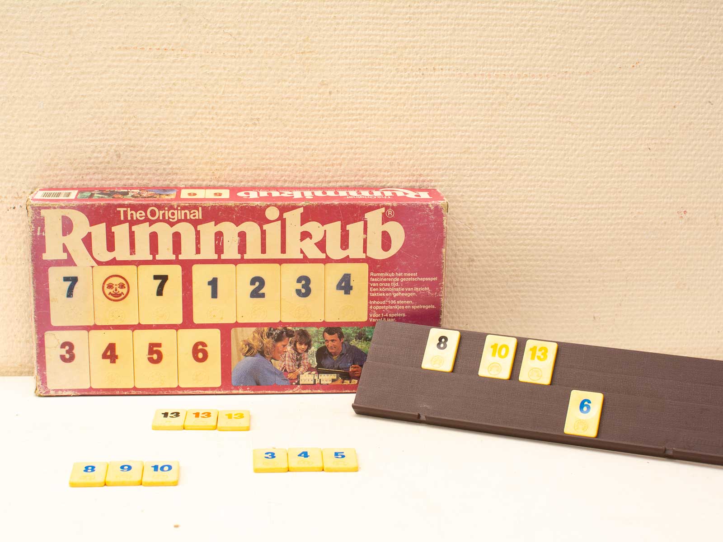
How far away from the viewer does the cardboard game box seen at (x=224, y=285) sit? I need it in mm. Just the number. 822
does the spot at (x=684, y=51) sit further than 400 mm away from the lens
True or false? true
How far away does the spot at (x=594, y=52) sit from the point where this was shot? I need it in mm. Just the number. 877
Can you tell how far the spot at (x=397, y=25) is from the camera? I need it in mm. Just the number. 858
